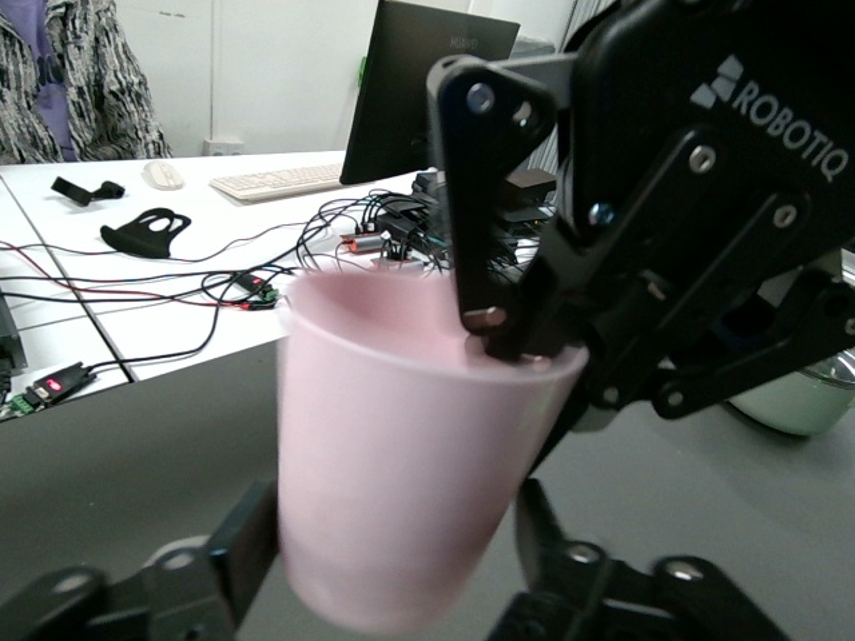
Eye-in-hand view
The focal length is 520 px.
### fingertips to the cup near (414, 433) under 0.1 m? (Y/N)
Y

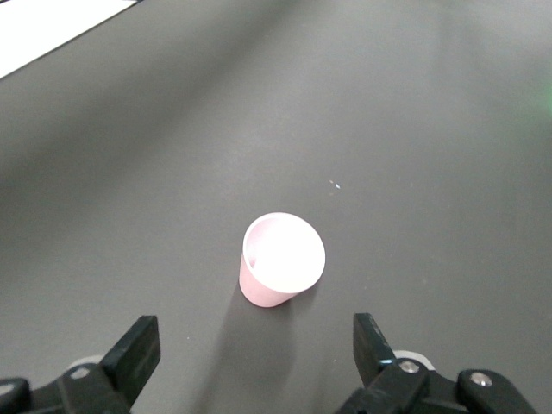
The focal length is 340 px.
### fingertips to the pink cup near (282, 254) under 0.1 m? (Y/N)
N

